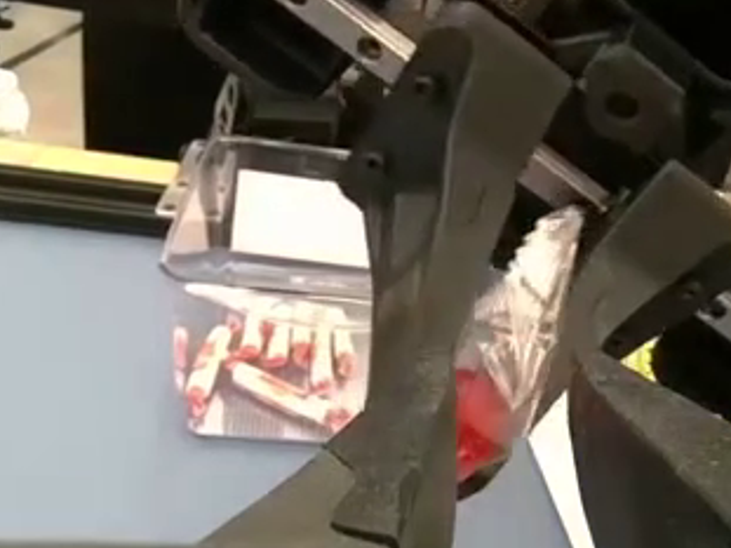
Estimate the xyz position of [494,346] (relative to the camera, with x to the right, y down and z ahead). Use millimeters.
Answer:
(22, 12, 124)

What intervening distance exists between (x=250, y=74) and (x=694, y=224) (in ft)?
0.359

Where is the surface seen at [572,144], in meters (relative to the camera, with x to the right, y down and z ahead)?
(0.047, -0.029, 0.169)

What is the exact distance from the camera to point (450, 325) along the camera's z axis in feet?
0.421

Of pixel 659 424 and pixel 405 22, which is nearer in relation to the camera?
pixel 659 424

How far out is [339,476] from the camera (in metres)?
0.070

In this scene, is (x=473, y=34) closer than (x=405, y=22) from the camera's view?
Yes

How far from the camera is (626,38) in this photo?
0.525ft

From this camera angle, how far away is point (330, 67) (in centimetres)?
18.6

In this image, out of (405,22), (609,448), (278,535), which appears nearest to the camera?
(278,535)

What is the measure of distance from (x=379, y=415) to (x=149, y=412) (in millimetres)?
375

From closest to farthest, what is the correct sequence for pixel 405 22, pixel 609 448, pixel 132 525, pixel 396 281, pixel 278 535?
pixel 278 535
pixel 609 448
pixel 396 281
pixel 405 22
pixel 132 525

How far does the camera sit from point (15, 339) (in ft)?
1.576

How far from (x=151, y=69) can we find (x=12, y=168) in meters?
0.822

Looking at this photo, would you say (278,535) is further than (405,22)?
No

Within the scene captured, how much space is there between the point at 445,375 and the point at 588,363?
0.064 feet

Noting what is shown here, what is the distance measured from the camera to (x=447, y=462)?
0.279 ft

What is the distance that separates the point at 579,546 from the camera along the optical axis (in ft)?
1.215

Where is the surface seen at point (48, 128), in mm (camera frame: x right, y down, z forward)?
(-1067, -496, 2699)

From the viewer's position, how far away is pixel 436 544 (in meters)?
0.081

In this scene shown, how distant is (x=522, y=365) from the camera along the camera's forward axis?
0.402 feet

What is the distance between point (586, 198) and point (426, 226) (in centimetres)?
4.8
